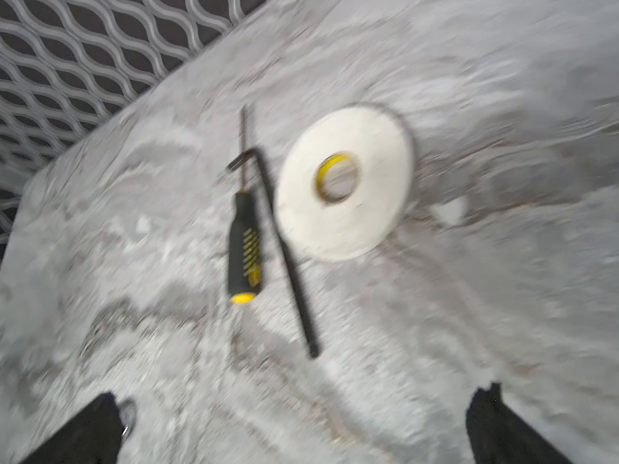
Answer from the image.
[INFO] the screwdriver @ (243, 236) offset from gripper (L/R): left by 4 cm
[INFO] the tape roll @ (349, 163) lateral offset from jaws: right by 5 cm
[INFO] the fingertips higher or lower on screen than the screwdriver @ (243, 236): lower
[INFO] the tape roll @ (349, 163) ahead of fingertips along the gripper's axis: 21 cm
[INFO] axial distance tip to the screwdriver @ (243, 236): 20 cm
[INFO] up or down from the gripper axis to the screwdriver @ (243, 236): down
